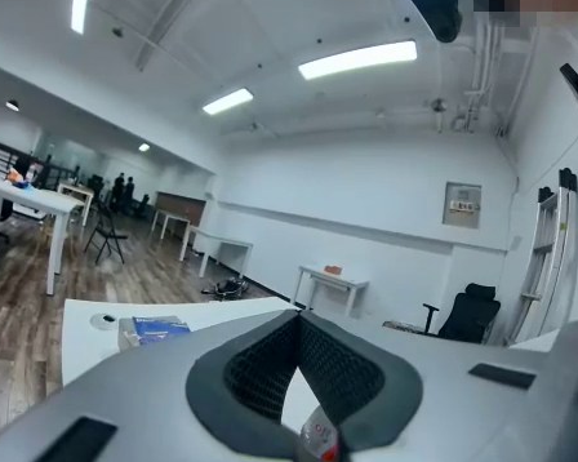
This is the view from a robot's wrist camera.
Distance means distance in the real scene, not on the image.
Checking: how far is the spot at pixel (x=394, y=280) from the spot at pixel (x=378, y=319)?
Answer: 0.547 metres
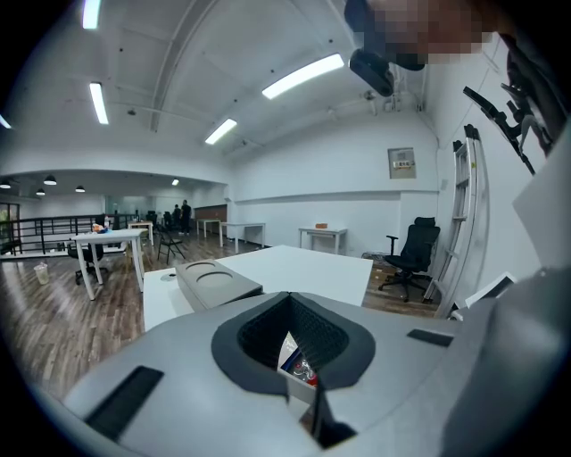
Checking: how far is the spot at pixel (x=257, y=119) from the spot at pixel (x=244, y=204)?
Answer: 2.555 metres
